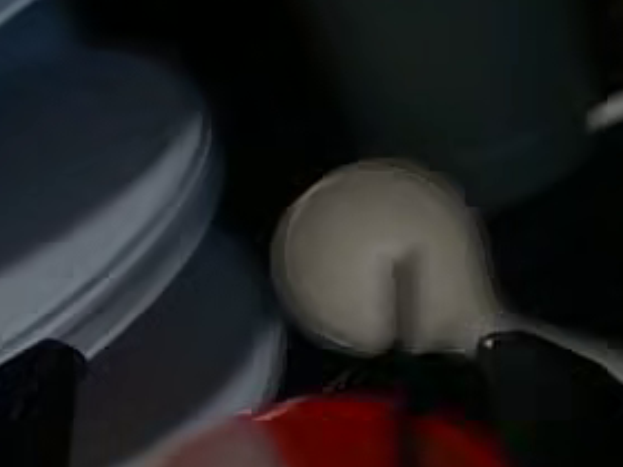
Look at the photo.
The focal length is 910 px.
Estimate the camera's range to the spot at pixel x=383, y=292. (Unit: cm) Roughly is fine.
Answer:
Approx. 36cm.
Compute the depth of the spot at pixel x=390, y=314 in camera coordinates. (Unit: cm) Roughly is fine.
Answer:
Approx. 35cm.
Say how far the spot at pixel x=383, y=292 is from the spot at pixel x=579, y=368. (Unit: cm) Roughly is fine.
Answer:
Approx. 26cm.
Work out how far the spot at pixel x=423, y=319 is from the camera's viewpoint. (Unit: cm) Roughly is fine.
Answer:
Approx. 35cm.
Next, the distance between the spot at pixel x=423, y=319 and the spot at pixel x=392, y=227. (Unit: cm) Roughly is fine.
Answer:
Approx. 4cm.
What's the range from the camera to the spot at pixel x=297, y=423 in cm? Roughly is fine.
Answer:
Approx. 24cm.
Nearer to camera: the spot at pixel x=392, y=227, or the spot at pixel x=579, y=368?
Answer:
The spot at pixel x=579, y=368.
